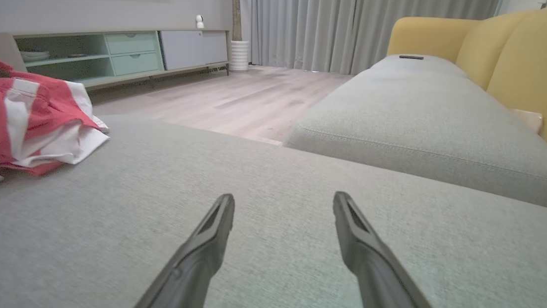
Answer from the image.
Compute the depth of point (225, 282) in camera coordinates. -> 0.14 metres
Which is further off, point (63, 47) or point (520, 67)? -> Point (63, 47)
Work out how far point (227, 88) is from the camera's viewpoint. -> 2.49 metres
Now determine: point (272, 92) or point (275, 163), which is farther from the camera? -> Point (272, 92)
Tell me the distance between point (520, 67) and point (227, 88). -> 2.14 metres
